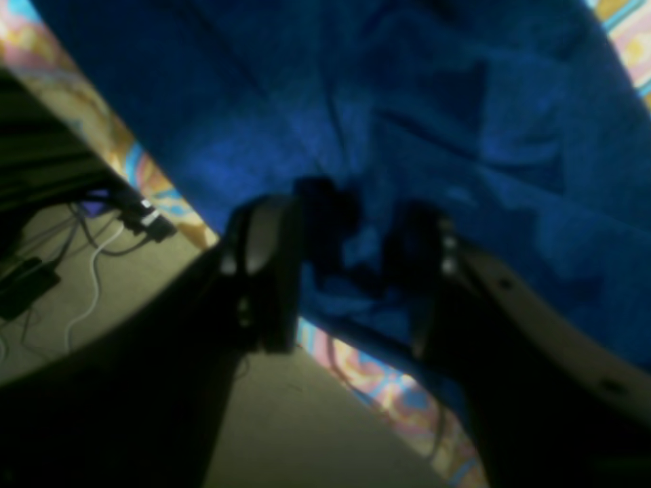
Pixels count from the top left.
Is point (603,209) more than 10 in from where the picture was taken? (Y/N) N
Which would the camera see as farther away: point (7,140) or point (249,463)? point (249,463)
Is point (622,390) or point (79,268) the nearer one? point (622,390)
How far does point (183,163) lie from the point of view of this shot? 6 in
